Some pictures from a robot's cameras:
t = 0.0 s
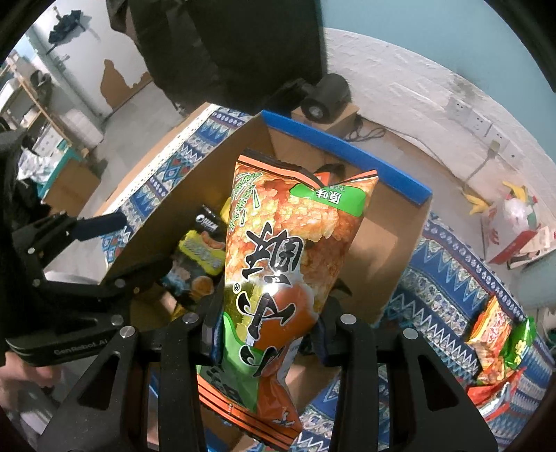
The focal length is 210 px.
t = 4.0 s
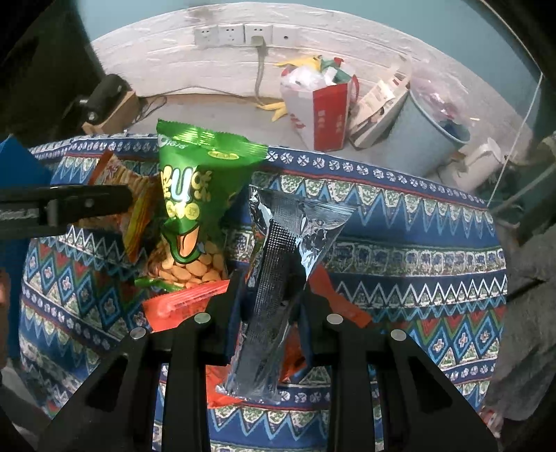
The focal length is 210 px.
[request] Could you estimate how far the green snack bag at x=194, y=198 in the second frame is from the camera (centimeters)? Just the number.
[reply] 12.0
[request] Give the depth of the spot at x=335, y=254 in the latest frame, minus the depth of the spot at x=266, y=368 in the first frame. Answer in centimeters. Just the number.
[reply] 9.6
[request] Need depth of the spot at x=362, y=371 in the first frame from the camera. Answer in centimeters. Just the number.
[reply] 4.8
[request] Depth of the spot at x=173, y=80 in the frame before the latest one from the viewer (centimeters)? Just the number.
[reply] 54.1
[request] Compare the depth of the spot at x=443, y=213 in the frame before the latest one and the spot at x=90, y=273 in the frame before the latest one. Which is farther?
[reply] spot at x=90, y=273 in the frame before the latest one
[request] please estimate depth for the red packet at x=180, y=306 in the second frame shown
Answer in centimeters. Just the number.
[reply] 13.8
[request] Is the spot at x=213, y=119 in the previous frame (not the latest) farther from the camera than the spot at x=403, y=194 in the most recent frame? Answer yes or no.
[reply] Yes.
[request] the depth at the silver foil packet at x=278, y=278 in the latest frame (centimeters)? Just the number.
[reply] 9.4
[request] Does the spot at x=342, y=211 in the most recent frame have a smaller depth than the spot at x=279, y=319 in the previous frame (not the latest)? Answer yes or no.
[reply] No.
